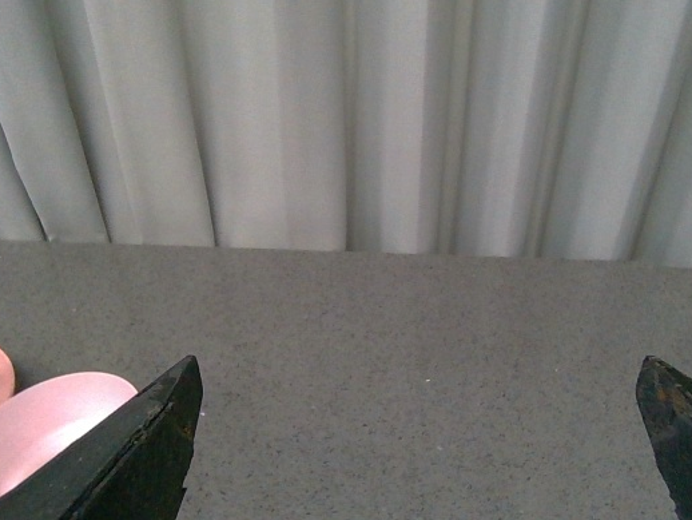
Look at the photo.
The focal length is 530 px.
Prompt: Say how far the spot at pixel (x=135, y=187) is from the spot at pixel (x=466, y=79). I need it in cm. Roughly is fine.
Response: 43cm

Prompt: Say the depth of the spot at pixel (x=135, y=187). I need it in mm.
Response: 672mm

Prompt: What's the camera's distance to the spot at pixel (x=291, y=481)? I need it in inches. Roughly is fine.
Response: 16in

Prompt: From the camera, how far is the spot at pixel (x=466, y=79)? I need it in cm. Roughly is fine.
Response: 62cm

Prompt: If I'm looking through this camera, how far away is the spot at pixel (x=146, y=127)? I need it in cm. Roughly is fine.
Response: 62cm

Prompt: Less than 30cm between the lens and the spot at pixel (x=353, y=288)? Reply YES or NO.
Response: NO

